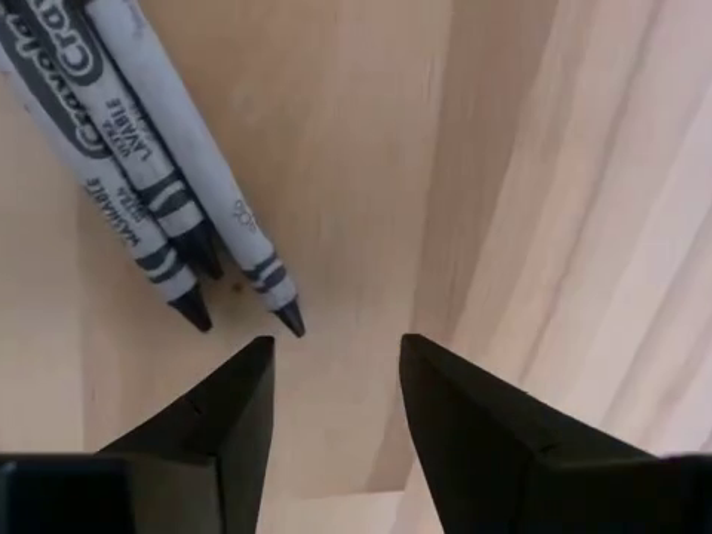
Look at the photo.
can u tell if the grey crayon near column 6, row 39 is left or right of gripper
Left

